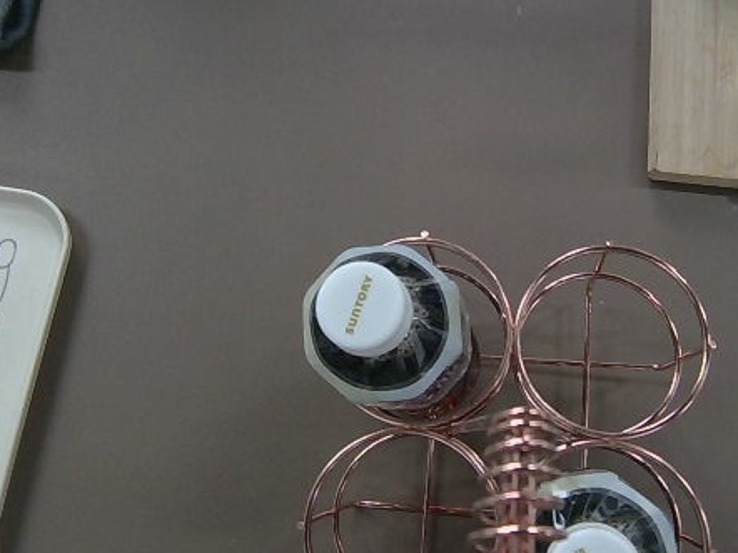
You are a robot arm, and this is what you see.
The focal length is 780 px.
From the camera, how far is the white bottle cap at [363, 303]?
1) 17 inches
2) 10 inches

2

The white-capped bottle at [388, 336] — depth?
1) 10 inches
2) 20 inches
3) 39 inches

1

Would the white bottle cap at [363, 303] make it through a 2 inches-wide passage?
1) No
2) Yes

2

